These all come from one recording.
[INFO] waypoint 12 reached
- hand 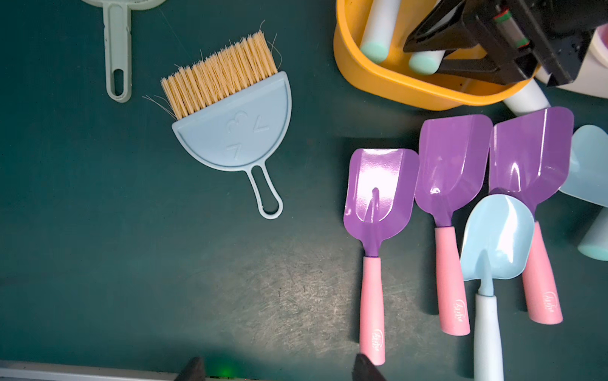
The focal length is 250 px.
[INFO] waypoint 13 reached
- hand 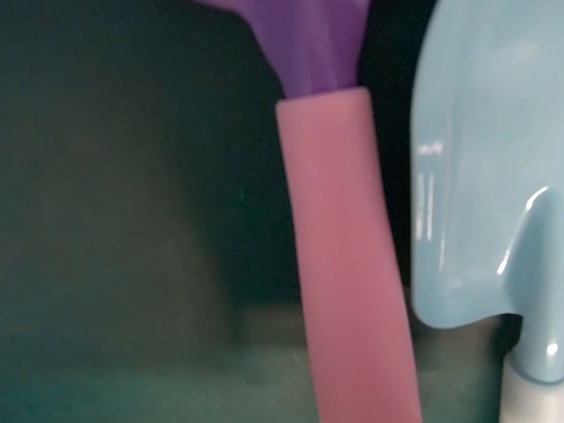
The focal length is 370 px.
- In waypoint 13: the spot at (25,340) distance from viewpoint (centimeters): 11.9
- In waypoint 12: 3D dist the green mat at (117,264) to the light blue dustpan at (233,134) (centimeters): 18.2
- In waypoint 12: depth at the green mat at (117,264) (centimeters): 25.0
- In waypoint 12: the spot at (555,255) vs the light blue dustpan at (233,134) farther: spot at (555,255)
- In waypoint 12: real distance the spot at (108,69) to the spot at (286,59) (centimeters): 17.0
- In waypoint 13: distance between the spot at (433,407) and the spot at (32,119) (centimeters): 13.0
